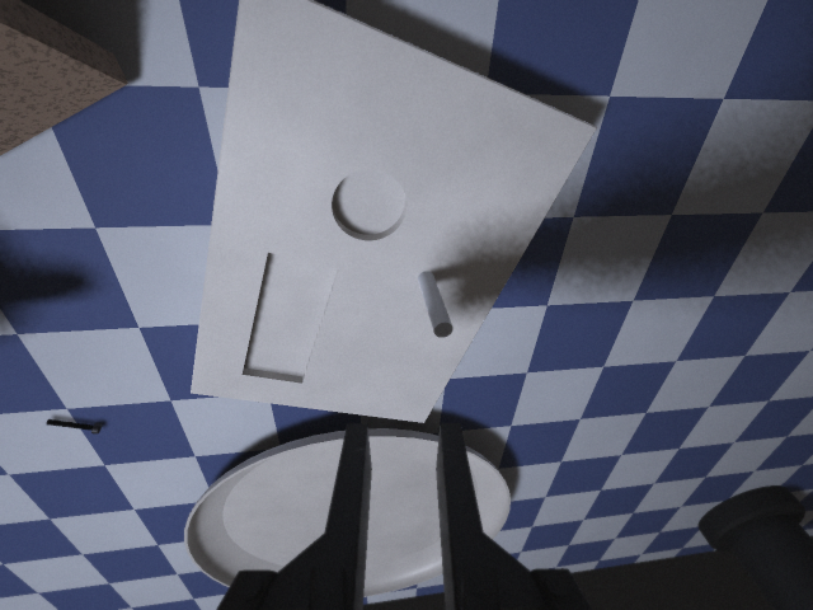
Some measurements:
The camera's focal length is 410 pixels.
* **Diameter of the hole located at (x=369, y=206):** 0.027 m
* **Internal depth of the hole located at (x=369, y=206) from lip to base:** 0.005 m
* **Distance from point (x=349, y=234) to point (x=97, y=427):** 0.175 m
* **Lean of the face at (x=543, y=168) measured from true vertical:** 90°
